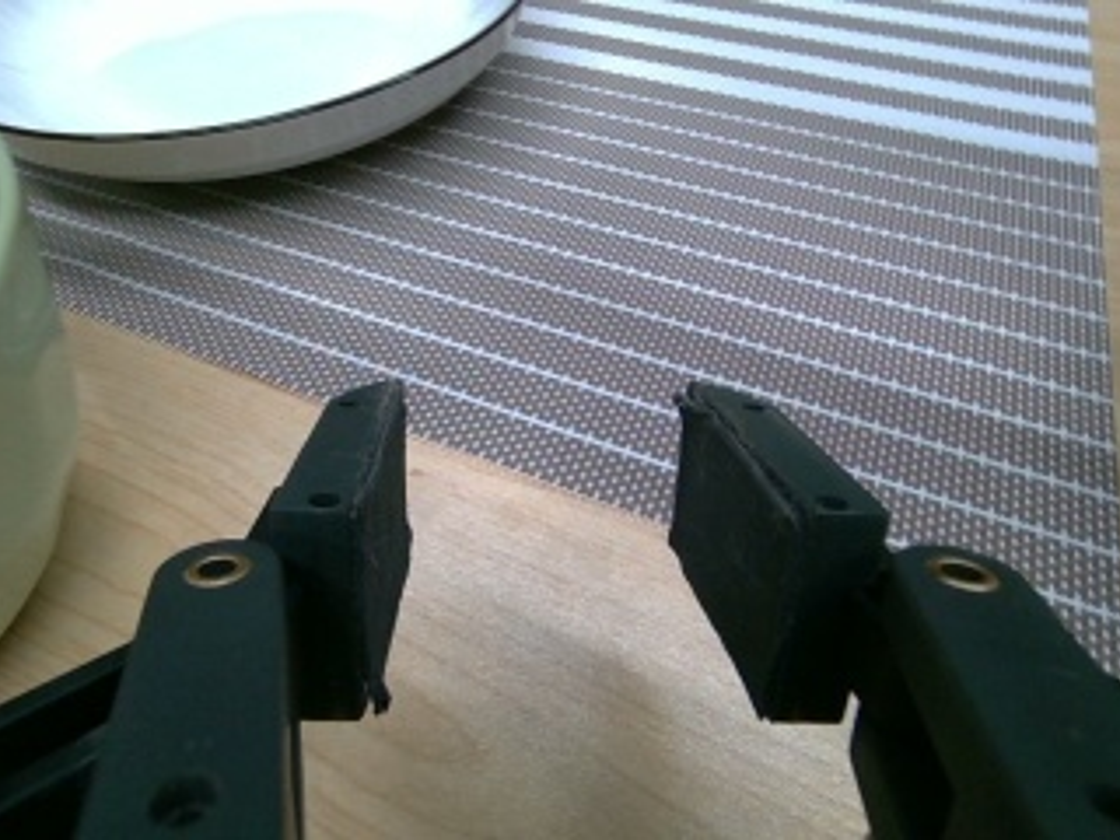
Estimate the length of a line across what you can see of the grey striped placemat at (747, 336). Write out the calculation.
Real size ≈ 21.1 cm
Endpoints: (155, 336), (1107, 336)
Apparent size = 1107 - 155 = 952 px
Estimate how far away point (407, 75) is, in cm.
17.6
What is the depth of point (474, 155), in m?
0.213
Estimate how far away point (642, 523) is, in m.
0.140
